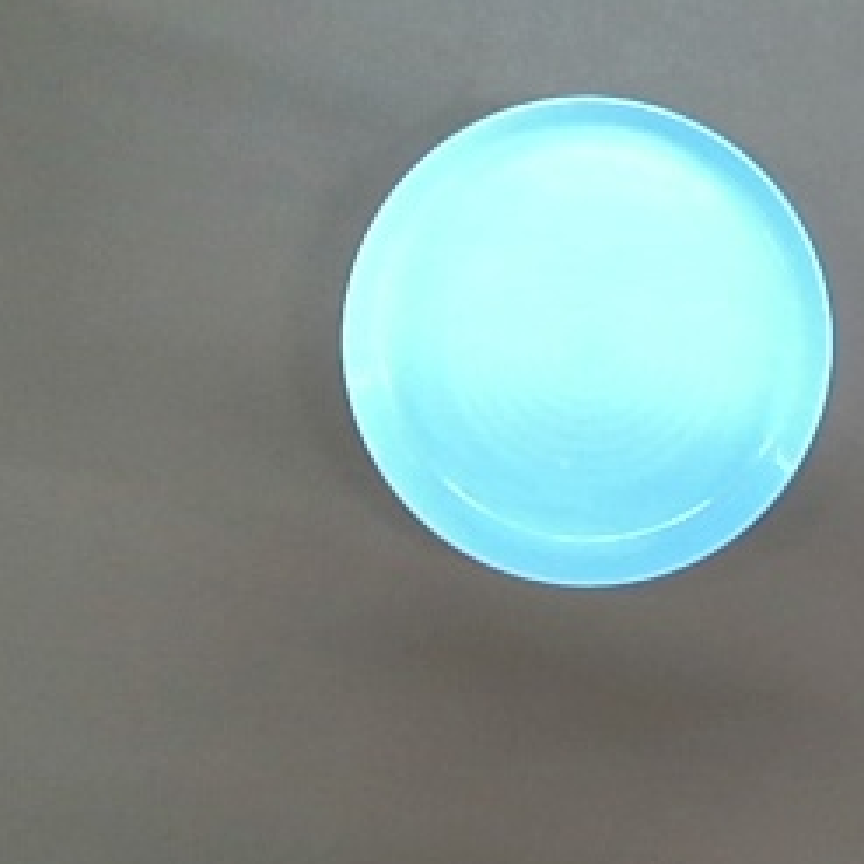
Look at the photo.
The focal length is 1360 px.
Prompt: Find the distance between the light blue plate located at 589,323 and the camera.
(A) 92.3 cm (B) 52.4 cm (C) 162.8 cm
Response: B

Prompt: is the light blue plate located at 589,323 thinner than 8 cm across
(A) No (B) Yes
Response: A

